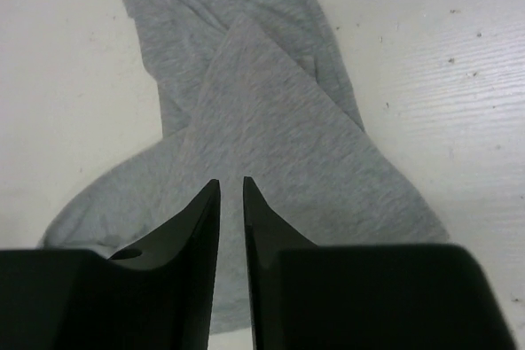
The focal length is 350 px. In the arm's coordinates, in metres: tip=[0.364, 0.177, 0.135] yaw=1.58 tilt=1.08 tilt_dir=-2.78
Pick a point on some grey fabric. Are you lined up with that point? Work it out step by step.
Grey fabric: pixel (239, 53)
Where the gripper would land if lowered straight down: (325, 181)
Gap right in the image ≈ -0.065 m
Gap up in the image ≈ 0.104 m
Image right, in the arm's axes = (cos(yaw), sin(yaw)) = (cos(1.58), sin(1.58)) = (-0.009, 1.000)
Image up, in the arm's axes = (-sin(yaw), cos(yaw)) = (-1.000, -0.009)
Move = gap right * image right + gap up * image up = -0.065 * (-0.009, 1.000) + 0.104 * (-1.000, -0.009) = (-0.103, -0.066) m
Target = tip + move = (0.364, 0.177) + (-0.103, -0.066) = (0.261, 0.111) m
Distance to move = sqrt((-0.103)^2 + (-0.066)^2) = 0.122 m
Lined up (within 0.02 m)? 0.122 >= 0.02, so no
